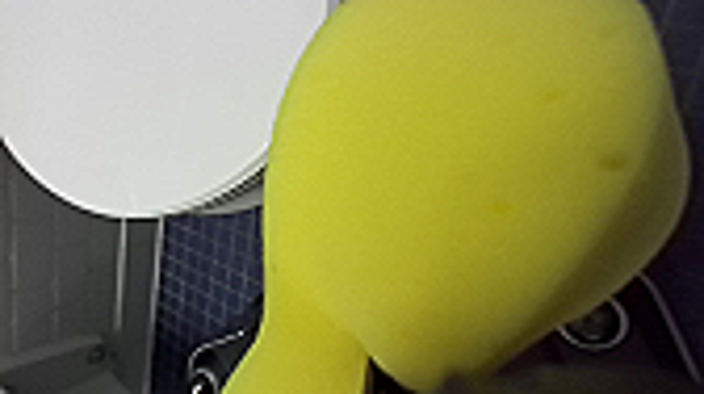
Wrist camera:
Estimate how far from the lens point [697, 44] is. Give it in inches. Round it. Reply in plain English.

The z-distance from the camera to point [697, 44] is 19 in.

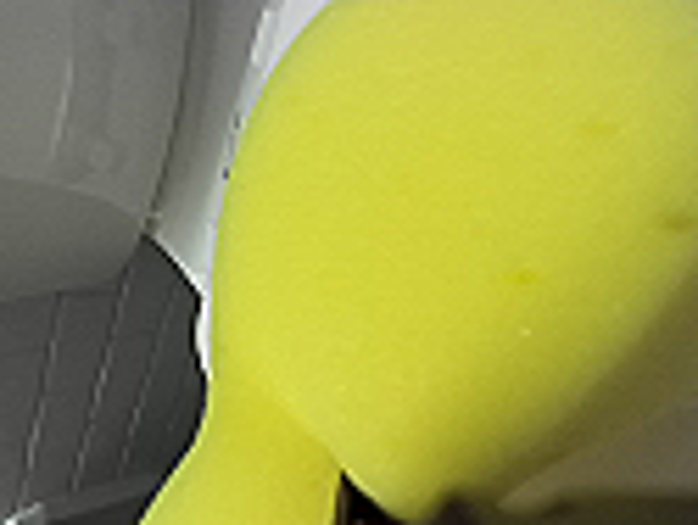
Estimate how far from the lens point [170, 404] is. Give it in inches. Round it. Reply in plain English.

The z-distance from the camera to point [170, 404] is 33 in.

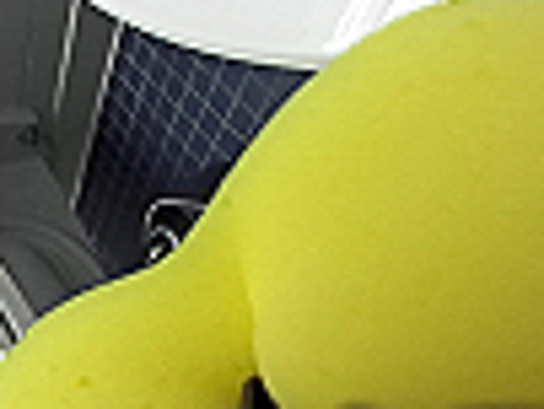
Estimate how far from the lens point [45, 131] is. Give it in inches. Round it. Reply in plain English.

The z-distance from the camera to point [45, 131] is 38 in.

